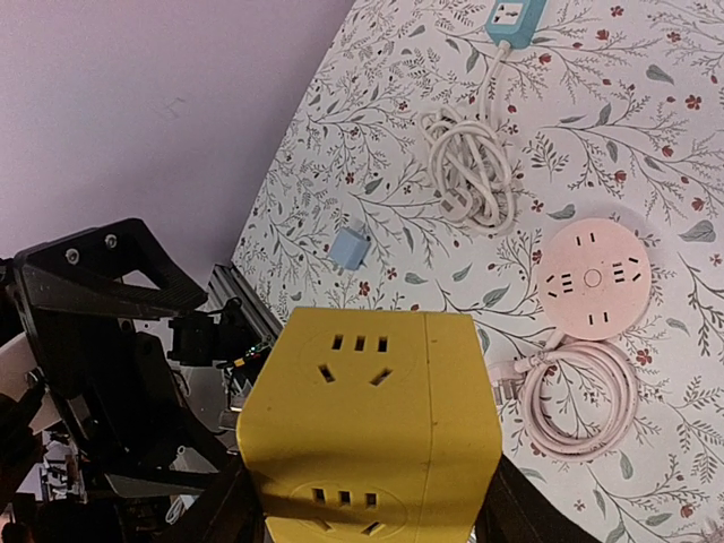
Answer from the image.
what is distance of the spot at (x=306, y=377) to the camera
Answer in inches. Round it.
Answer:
4 inches
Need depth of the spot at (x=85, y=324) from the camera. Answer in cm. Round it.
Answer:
15 centimeters
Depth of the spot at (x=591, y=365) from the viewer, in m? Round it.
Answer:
0.27 meters
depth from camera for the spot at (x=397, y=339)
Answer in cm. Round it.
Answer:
11 centimeters
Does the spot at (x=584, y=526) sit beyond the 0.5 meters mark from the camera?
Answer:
Nope
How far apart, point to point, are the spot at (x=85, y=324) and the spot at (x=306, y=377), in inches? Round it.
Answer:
5 inches
